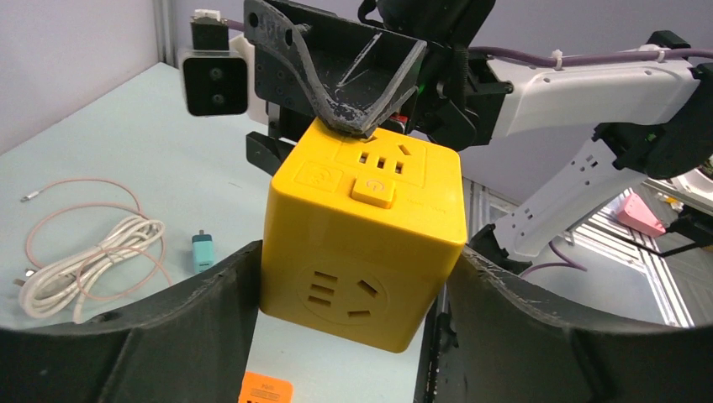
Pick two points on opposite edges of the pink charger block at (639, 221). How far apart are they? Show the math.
Physical size ~ 12.1 cm
Opposite edges: (623, 201), (653, 237)
Size in the image = sqrt((653 - 623)**2 + (237 - 201)**2) = 47 px
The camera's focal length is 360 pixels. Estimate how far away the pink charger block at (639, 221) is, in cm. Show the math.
Distance = focal length * physical size / size in the image = 360 * 12.1 / 47 = 92.7 cm
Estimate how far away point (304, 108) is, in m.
0.215
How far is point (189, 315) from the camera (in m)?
0.081
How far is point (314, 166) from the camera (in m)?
0.113
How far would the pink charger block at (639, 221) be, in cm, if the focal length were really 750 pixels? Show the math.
Distance = focal length * physical size / size in the image = 750 * 12.1 / 47 = 193.1 cm
